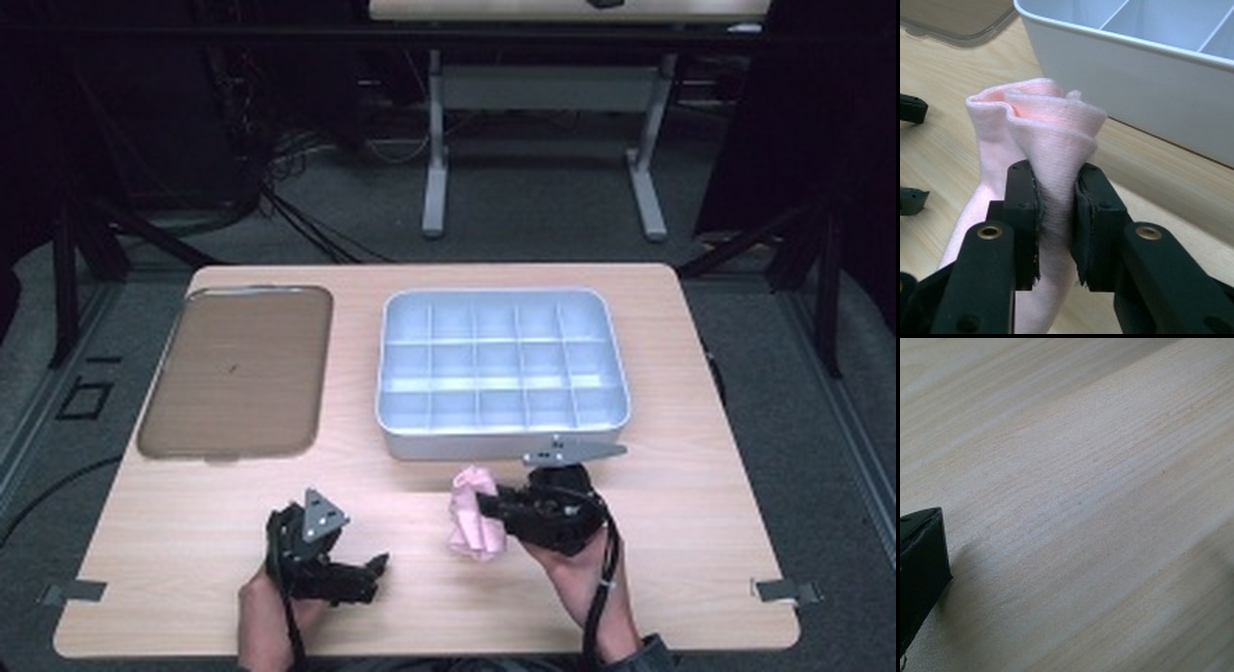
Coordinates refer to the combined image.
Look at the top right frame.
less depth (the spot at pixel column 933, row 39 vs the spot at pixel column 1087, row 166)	The spot at pixel column 1087, row 166
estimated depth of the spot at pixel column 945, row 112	26.8 centimeters
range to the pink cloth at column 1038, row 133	7.6 centimeters
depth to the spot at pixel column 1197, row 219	18.0 centimeters
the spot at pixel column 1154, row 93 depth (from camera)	17.4 centimeters
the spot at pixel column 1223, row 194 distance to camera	18.6 centimeters
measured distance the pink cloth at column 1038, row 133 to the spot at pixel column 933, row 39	33.7 centimeters
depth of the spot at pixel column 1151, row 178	19.8 centimeters
